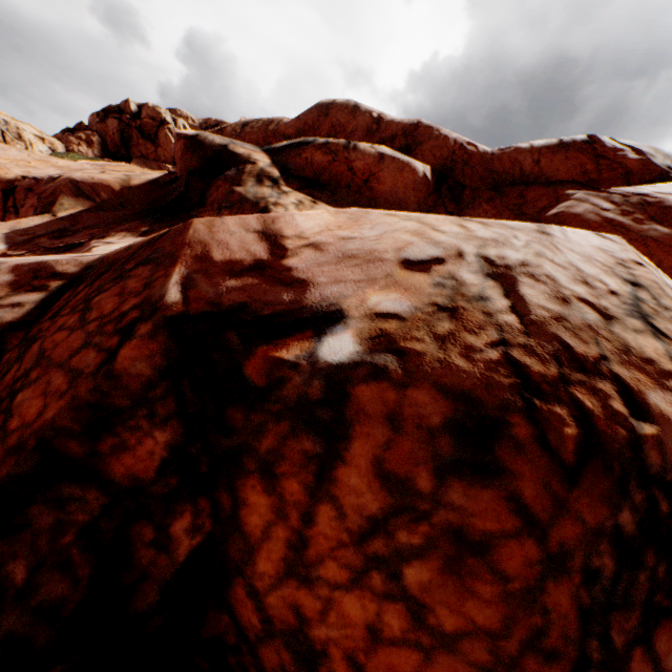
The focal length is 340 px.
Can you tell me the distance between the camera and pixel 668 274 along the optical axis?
1000 centimetres

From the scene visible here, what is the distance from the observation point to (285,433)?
2889 millimetres

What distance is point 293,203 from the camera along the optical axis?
36.9 ft

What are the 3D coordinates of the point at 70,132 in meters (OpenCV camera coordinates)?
(-45.52, -34.88, 57.69)

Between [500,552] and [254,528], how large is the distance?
2.04 meters

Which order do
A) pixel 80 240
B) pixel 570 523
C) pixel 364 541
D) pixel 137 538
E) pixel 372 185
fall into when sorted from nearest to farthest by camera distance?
1. pixel 570 523
2. pixel 364 541
3. pixel 137 538
4. pixel 80 240
5. pixel 372 185

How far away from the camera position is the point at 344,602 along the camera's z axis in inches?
109

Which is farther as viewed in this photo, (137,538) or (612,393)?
(137,538)

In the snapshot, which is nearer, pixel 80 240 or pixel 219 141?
pixel 80 240

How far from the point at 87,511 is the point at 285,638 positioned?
2138 millimetres

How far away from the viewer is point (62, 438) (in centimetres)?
302

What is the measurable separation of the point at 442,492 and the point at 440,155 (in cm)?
1663

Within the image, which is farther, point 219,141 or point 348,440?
point 219,141

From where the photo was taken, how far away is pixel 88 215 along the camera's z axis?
13.5 meters

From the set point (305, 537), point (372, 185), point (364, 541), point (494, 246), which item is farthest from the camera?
point (372, 185)

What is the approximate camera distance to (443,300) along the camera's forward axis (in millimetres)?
3439

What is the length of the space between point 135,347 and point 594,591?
4.11 metres

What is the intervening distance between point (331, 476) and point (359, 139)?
57.9ft

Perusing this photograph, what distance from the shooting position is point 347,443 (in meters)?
2.73

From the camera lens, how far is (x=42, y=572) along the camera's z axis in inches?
114

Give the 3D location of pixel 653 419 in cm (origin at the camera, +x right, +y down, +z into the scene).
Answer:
(256, 67, 271)

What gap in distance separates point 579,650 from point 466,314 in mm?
2617

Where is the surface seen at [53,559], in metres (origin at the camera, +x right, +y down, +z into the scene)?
(-2.48, 1.96, 2.95)
